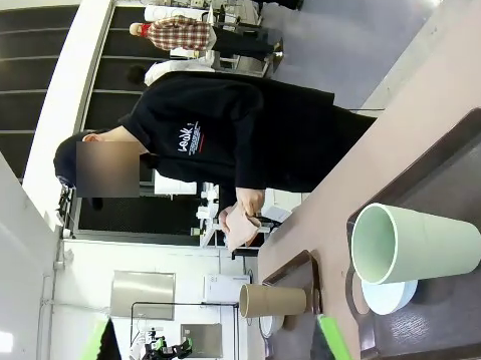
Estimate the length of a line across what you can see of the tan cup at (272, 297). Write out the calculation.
Actual span ≈ 6.9 cm
Opposite edges: (272, 287), (272, 315)
Apparent span = 315 - 287 = 28 px
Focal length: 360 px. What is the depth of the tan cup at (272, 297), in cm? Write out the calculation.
Depth = focal length × actual span / apparent span = 360 × 6.9 / 28 = 88.7 cm
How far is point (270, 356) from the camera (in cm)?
111.3
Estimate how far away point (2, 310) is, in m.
2.484
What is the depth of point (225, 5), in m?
4.286
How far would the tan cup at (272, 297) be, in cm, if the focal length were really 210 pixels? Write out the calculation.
Depth = focal length × actual span / apparent span = 210 × 6.9 / 28 = 51.8 cm
